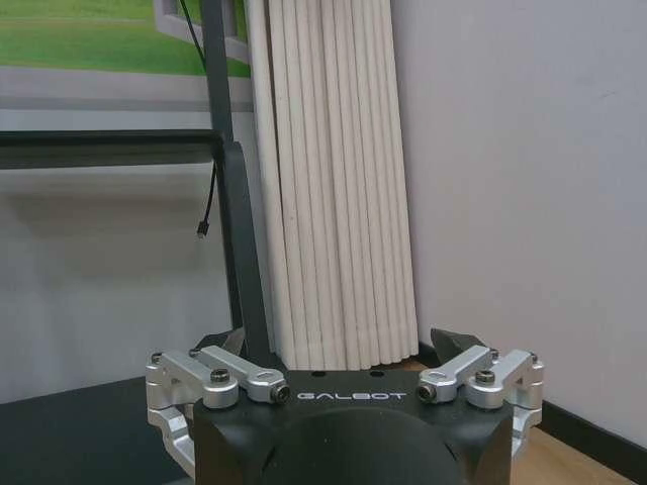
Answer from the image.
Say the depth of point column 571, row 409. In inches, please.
27.4
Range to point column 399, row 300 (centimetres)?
102.3
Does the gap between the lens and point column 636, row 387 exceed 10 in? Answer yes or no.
Yes.
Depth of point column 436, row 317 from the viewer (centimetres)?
100.6
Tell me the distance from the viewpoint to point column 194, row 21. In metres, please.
0.932
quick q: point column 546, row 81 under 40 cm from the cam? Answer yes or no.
No.
